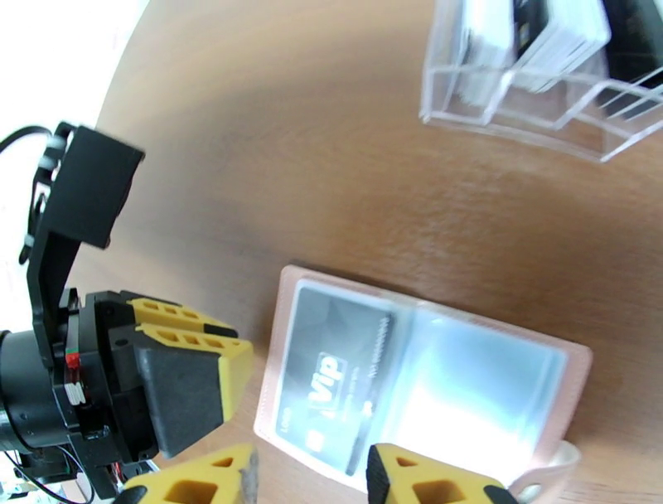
(1) What is the remaining forward travel for the fingers to reach the black card at x=339, y=338?
Solution: 7.5 cm
(2) What is the remaining forward travel for the fingers to reach the card holder at x=371, y=365?
Solution: 6.2 cm
(3) lateral offset of the card holder at x=371, y=365 from the gripper fingers?
Solution: 1.8 cm right
(4) how far left-right is the black card at x=339, y=338 relative to the hand
Solution: 0.4 cm right
